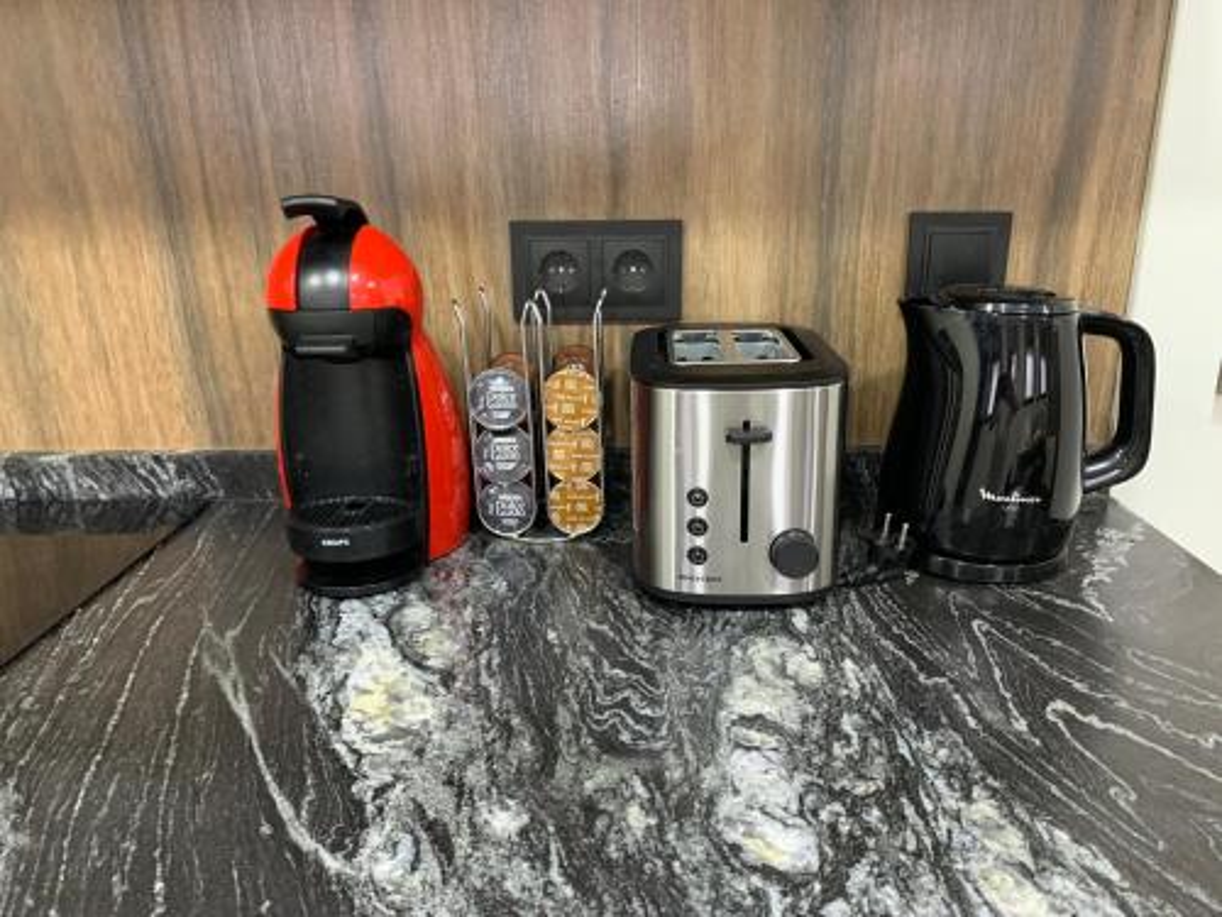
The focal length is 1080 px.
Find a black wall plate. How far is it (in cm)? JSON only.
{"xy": [597, 267], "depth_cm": 98.0}
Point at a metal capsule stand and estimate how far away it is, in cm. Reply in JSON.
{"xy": [534, 414], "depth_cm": 96.2}
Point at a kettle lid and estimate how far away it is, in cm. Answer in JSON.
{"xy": [1003, 299], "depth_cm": 82.0}
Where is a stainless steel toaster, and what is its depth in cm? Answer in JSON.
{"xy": [736, 463], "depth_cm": 78.9}
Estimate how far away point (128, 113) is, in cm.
95.5
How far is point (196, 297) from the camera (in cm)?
100.7
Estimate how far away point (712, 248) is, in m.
0.98
